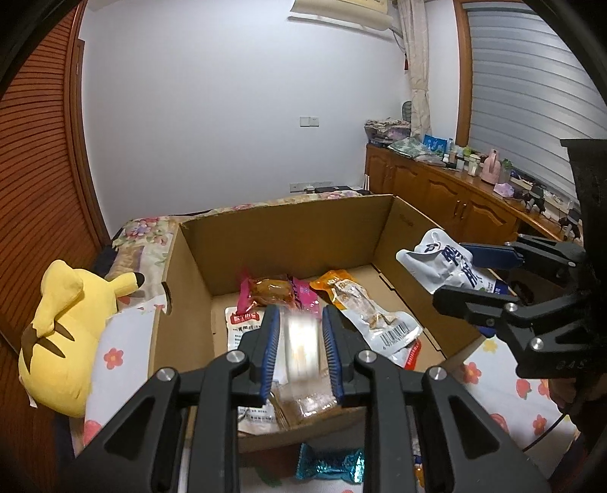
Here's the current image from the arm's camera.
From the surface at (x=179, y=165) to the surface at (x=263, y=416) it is 1918 mm.
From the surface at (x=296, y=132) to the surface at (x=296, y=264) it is 1770 mm.
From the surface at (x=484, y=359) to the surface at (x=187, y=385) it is 342 mm.
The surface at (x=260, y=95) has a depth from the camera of 1512 mm.
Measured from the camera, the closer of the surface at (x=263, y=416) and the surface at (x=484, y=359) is the surface at (x=263, y=416).
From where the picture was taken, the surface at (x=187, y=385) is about 64 mm away.
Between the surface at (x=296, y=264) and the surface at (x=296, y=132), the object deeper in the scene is the surface at (x=296, y=132).
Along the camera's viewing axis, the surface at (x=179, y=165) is 1606 mm out.
